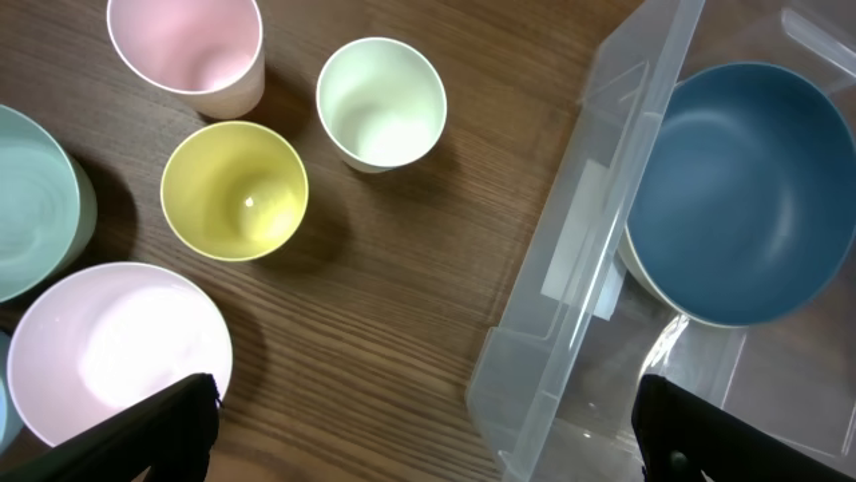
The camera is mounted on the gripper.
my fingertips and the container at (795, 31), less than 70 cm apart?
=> Yes
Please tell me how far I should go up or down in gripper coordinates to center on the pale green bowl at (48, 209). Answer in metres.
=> down: 0.035
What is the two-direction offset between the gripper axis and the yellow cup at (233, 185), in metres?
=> left: 0.139, down: 0.027
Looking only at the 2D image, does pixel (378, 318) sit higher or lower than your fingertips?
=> Higher
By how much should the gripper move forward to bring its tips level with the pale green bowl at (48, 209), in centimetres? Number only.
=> 19.6
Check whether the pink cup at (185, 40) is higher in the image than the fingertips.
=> Yes
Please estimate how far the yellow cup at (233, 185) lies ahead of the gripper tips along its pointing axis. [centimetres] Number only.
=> 22.3
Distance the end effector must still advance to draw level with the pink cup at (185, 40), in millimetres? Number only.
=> 252
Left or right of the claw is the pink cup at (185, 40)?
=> left
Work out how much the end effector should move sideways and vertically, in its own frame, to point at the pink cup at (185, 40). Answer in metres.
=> left: 0.166, up: 0.066
